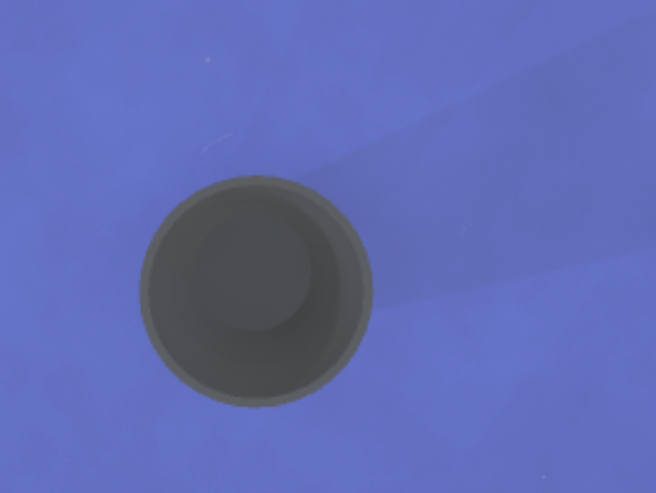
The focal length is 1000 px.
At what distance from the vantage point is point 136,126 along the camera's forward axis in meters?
0.390

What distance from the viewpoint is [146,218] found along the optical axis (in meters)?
0.392

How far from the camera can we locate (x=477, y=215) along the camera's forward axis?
1.324 ft

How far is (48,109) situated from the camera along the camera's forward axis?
0.386m

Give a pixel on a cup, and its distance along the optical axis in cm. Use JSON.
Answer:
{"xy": [255, 292], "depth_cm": 39.4}

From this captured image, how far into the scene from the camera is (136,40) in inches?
15.26
